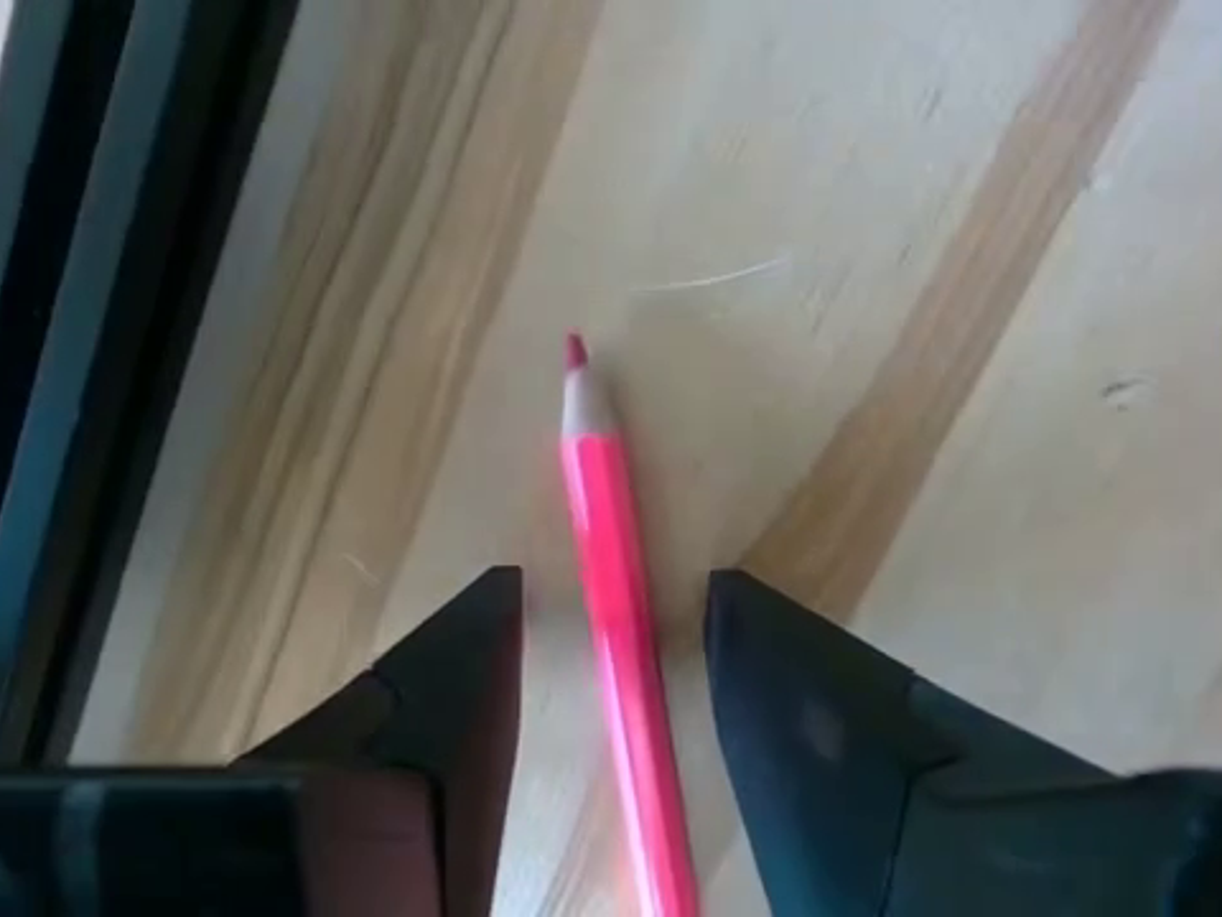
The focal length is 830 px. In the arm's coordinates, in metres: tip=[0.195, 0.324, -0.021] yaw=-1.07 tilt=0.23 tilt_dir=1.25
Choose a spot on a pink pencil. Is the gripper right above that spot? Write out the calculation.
Pink pencil: pixel (619, 612)
Where the gripper would land: (629, 609)
Gap right in the picture ≈ 0.000 m
Gap up in the picture ≈ 0.004 m
Picture right, in the arm's axes = (cos(yaw), sin(yaw)) = (cos(-1.07), sin(-1.07)) = (0.480, -0.877)
Picture up, in the arm's axes = (-sin(yaw), cos(yaw)) = (0.877, 0.480)
Move = gap right × picture right + gap up × picture up = 0.000 × (0.480, -0.877) + 0.004 × (0.877, 0.480) = (0.004, 0.002) m
New position = tip + move = (0.195, 0.324) + (0.004, 0.002) = (0.199, 0.326) m
Distance to move = √(0.004² + 0.002²) = 0.004 m
Lined up (within 0.02 m)? 0.004 < 0.02, so yes
